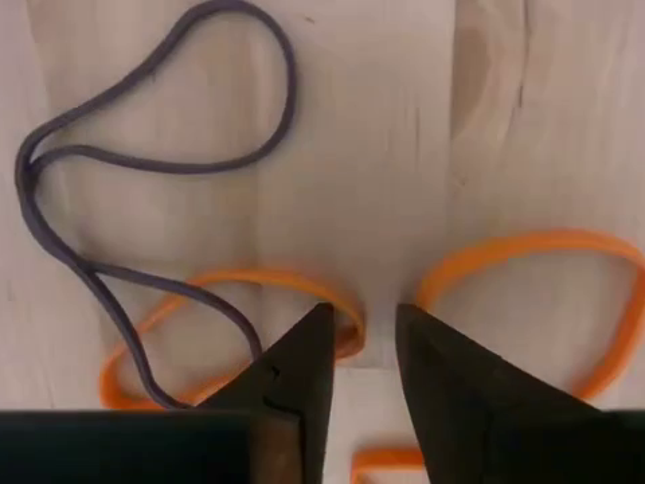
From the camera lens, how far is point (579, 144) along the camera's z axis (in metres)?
0.078

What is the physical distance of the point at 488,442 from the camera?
6.1 centimetres

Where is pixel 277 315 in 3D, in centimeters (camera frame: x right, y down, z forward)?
(-1.0, 1.6, 9.7)

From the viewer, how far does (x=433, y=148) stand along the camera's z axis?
0.266 feet

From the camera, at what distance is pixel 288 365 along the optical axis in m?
0.072

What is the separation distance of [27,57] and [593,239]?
11.4cm

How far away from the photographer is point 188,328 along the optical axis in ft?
0.330

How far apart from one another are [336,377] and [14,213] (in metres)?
0.079

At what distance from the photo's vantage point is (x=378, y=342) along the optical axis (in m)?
0.096

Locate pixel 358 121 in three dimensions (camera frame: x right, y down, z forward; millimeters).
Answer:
(7, -22, 81)

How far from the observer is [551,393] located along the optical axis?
0.206ft

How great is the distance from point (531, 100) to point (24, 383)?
132 mm

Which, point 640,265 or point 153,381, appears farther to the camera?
point 153,381

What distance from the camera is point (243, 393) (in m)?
0.062

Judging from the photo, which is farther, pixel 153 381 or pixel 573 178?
pixel 153 381

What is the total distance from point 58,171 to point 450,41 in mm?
81

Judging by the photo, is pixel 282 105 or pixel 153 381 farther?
pixel 153 381
